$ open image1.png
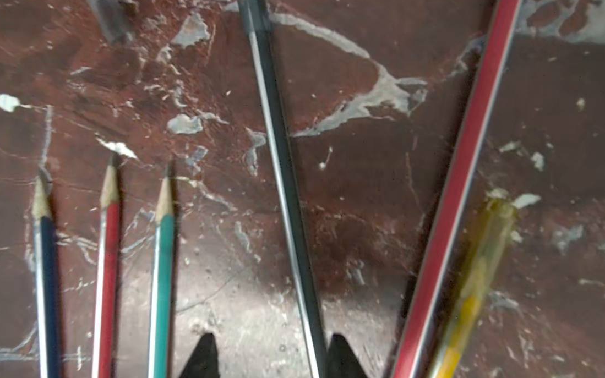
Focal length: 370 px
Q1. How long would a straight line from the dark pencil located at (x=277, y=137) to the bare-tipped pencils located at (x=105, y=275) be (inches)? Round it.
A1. 3 inches

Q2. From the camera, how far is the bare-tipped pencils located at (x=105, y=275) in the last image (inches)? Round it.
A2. 5 inches

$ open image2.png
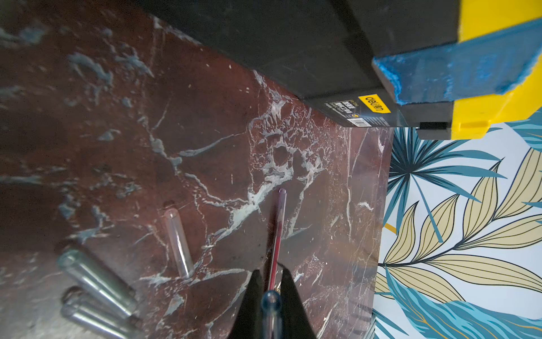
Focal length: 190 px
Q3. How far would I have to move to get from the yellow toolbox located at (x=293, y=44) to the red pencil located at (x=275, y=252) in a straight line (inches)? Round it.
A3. 7 inches

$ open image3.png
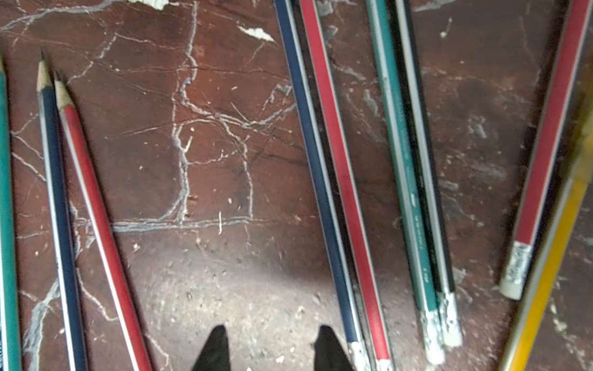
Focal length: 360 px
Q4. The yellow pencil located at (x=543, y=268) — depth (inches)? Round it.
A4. 6 inches

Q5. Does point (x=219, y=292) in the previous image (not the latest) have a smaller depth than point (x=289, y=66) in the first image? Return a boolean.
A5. false

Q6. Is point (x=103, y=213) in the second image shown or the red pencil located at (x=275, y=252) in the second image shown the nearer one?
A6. point (x=103, y=213) in the second image shown

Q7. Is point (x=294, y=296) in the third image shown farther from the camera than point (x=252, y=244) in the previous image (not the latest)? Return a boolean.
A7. false

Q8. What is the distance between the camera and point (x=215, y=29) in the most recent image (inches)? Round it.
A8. 6 inches

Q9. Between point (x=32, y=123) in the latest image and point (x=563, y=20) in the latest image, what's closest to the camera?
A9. point (x=563, y=20) in the latest image

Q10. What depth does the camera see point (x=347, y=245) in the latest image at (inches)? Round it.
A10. 6 inches

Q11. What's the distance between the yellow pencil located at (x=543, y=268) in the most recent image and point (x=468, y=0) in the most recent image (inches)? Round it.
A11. 4 inches

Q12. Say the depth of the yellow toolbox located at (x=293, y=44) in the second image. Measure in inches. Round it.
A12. 4 inches

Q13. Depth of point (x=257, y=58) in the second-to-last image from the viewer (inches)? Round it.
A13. 5 inches

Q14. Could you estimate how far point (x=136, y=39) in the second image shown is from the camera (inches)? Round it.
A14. 4 inches

